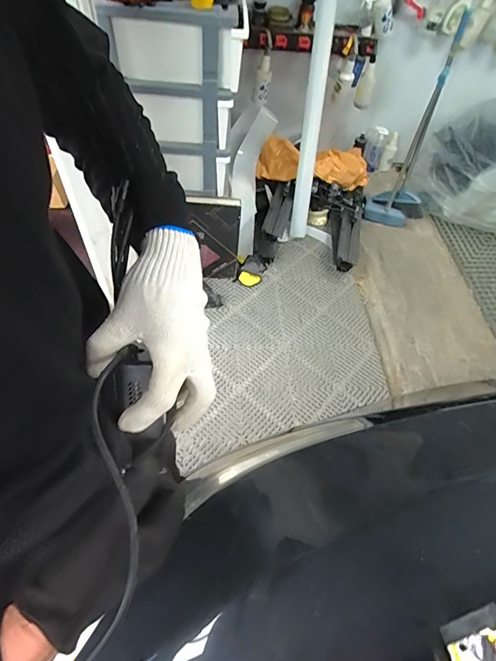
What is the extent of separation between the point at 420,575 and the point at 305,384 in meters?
1.047

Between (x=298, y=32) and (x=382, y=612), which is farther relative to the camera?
(x=298, y=32)

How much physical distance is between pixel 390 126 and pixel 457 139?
0.973ft

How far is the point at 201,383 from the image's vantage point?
368 millimetres

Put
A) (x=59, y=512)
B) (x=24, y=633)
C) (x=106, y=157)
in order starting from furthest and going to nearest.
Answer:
(x=106, y=157) → (x=59, y=512) → (x=24, y=633)

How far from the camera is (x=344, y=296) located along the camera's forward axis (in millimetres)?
1624

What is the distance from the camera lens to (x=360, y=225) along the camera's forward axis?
168.5 centimetres

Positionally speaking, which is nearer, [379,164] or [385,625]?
[385,625]

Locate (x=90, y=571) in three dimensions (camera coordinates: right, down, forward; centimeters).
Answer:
(-12.2, 18.7, 30.4)

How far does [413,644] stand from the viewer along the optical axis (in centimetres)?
37.4

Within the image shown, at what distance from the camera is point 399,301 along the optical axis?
158.3cm

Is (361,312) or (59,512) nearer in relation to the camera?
(59,512)

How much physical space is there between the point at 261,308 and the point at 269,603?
1.242 metres

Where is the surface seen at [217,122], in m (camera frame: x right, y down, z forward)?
(-0.090, -0.616, 1.162)

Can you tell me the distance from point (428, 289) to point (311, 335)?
505 millimetres

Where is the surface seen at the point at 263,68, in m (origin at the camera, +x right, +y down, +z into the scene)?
(0.055, -0.956, 1.431)

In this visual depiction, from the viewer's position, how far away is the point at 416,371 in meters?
1.457

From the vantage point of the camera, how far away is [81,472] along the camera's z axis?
1.030ft

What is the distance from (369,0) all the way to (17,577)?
1.478 meters

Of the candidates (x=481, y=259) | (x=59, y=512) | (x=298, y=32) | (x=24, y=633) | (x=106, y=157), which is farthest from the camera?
(x=481, y=259)

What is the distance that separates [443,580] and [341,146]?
5.450ft

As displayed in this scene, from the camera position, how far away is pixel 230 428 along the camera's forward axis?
1.354 metres

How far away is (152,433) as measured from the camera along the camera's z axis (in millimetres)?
362
